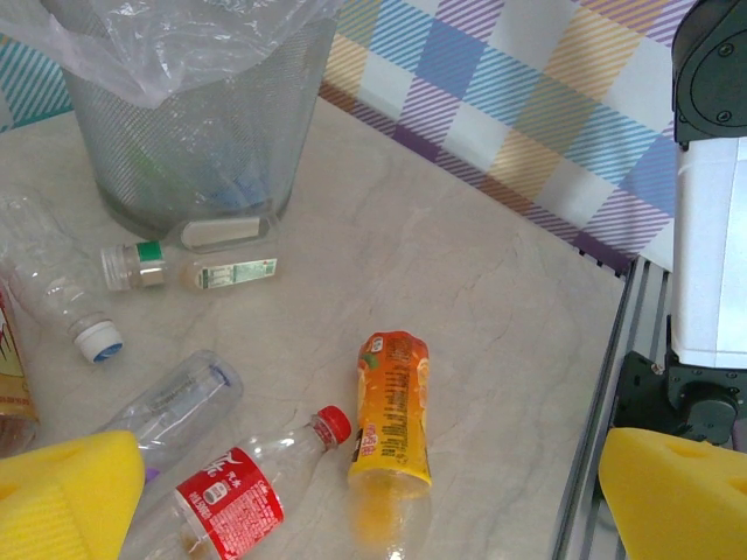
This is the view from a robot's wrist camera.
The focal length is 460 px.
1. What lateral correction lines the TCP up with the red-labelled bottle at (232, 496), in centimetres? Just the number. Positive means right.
-8.4
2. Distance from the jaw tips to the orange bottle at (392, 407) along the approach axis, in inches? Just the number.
8.2
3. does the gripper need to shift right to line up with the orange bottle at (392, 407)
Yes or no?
yes
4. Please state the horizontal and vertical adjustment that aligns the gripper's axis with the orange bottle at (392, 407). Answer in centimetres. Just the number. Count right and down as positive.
2.0, 17.2
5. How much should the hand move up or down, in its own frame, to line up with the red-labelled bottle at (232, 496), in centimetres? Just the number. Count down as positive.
17.4
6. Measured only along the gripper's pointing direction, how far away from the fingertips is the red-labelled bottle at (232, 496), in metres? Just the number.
0.130
